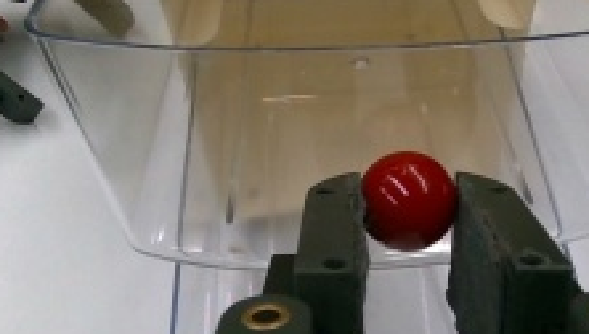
How far does the spot at pixel 208,277 lie from the point of view of this shot (inches)? Digits only.
Answer: 10.2
Which has the lower depth value, the spot at pixel 407,311 or the spot at pixel 78,213?
Answer: spot at pixel 407,311
I want to know how far the spot at pixel 447,324 is from the camera. Report lengths in inches. Digits only.
Answer: 9.1
How far is the spot at pixel 447,324 away from the spot at pixel 205,300 (inches)? Digits only.
Answer: 4.0
Check whether the distance from the camera to the spot at pixel 285,306 is below 6 in. Write 1 for yes and 0 for no.
Answer: 1
Can you tell how far the spot at pixel 478,322 is from the camera (inches)? Digits only.
Answer: 3.3
Depth of the spot at pixel 205,300 from the viewer (inches)? Digits only.
Answer: 9.8
